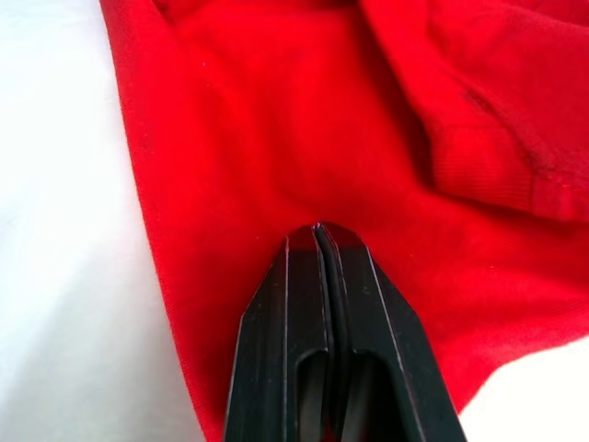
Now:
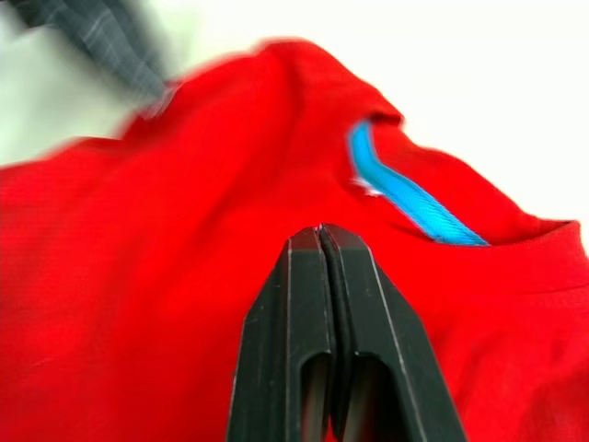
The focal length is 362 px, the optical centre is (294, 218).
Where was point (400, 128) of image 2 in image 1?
out of view
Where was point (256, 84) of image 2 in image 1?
out of view
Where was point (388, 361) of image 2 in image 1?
on the gripper
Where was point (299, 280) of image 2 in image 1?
on the gripper
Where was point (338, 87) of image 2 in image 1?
out of view
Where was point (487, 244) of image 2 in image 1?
out of view
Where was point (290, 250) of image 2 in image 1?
on the gripper
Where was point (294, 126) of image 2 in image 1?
out of view
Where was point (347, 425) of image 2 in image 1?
on the gripper
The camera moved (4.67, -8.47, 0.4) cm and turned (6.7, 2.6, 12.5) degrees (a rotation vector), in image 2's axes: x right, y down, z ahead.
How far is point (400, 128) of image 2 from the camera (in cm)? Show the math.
Match in image 1: out of view, so can't triangulate
Estimated depth ~ 17.8 cm
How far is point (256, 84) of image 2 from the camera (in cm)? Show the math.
Match in image 1: out of view, so can't triangulate
Estimated depth ~ 17.7 cm
